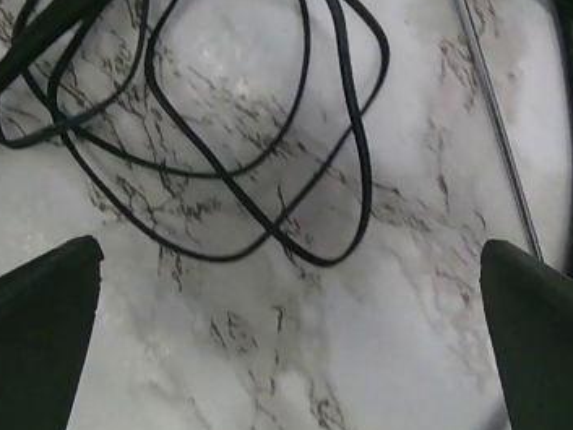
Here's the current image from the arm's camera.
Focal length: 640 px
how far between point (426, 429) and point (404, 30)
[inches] 4.9in
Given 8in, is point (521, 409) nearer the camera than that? Yes
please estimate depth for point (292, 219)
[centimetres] 19.5cm
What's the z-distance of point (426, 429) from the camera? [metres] 0.203m
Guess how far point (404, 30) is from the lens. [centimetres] 18.8cm
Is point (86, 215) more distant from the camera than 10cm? Yes
